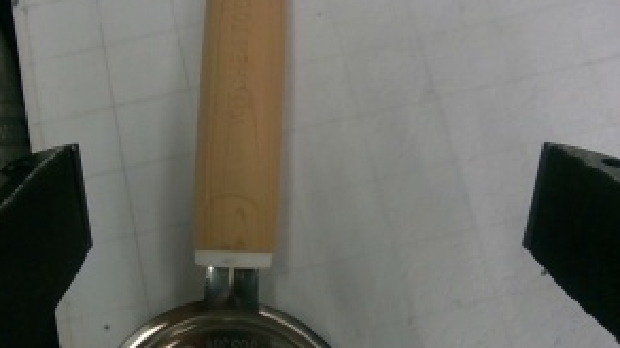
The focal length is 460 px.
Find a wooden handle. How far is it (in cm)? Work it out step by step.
Location: (243, 62)
Endpoints: (202, 75), (283, 79)
Span in pixels = √((283 − 202)² + (79 − 75)²) = 81 px
Actual span ≈ 2.2 cm
Depth = focal length × actual span / span in pixels = 460 × 2.2 / 81 = 12.5 cm
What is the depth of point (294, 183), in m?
0.136
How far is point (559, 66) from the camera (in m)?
0.137
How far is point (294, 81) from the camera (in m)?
0.141
